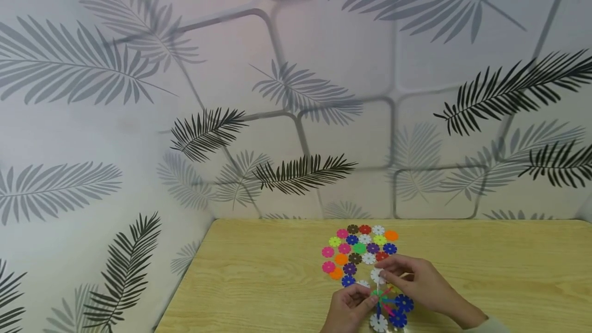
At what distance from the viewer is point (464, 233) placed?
0.586 metres

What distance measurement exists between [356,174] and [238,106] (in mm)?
327

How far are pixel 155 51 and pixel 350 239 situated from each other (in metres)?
0.641

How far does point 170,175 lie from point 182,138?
133 mm

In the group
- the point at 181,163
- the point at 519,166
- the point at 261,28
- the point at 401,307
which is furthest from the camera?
the point at 181,163

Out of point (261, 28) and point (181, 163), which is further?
point (181, 163)

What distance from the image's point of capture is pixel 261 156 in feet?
1.946

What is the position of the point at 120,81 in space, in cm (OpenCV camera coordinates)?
(-35.5, -19.2, 48.5)

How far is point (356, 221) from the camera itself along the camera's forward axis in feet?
2.263

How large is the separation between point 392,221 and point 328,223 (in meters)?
0.176

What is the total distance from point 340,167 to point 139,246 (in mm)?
523

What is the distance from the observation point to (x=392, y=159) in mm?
546

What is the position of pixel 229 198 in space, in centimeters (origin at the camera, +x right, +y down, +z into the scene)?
(-20.1, 10.8, 73.0)

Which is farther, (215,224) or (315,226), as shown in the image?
(215,224)

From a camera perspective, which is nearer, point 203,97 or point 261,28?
point 261,28

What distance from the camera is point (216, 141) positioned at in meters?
0.576

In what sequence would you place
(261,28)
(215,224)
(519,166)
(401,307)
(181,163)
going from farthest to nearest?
1. (215,224)
2. (181,163)
3. (519,166)
4. (401,307)
5. (261,28)

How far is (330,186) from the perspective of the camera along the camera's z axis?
0.635 m

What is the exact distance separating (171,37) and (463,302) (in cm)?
69.3

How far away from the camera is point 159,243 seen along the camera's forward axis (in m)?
0.620

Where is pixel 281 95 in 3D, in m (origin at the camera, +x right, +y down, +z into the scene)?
(-0.028, -0.157, 0.474)

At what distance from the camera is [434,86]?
1.389 ft

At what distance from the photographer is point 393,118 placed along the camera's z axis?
1.574 feet
